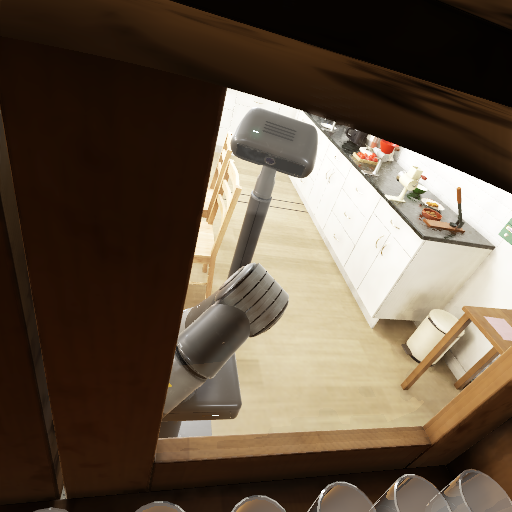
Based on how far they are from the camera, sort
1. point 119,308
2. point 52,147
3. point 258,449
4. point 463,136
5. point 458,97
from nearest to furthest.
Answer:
point 463,136 → point 458,97 → point 52,147 → point 119,308 → point 258,449

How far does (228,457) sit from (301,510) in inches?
3.46

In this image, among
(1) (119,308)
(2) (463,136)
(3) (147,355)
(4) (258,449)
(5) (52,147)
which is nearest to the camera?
(2) (463,136)

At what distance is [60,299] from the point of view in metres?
0.14

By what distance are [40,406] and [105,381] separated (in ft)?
0.13

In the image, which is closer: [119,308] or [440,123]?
[440,123]

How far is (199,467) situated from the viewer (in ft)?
0.85

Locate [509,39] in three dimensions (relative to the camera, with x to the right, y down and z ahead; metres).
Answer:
(0.067, -0.057, 0.089)

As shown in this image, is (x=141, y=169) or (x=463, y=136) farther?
(x=141, y=169)

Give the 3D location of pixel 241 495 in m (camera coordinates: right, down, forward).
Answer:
(-0.012, 0.199, 0.282)

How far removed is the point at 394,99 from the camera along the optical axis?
0.114ft

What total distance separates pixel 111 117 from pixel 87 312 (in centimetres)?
8.4

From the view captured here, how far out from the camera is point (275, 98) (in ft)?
0.06

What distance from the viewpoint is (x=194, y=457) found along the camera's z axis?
0.25m

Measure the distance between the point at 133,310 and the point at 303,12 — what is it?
0.12 metres

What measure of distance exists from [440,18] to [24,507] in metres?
0.35

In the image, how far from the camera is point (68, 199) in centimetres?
11.1

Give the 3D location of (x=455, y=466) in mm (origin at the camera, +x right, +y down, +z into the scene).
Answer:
(201, 212, 341)

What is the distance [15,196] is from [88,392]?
115 millimetres

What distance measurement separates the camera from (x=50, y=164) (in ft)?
0.34

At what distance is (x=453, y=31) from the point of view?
0.09m

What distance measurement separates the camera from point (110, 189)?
4.38 inches
